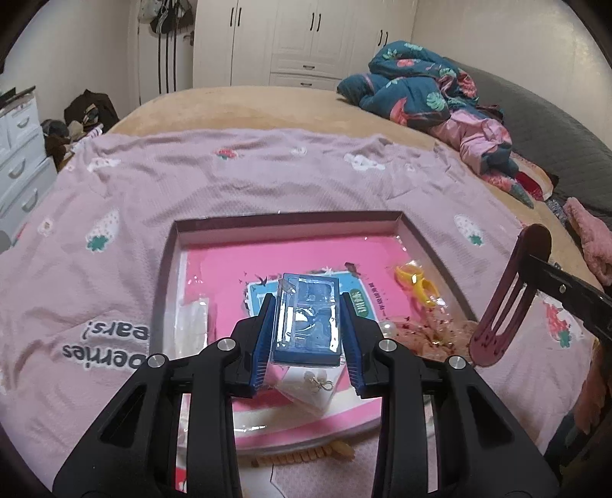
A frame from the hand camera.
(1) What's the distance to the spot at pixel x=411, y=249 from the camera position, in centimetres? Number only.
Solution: 30.2
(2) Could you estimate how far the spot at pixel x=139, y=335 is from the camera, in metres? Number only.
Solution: 0.165
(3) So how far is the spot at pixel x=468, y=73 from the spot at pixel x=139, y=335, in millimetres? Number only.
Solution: 2418
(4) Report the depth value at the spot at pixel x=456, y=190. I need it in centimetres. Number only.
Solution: 45.2
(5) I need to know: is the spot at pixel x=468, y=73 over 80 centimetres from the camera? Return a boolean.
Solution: true
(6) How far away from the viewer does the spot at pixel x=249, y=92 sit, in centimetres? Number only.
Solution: 102.9
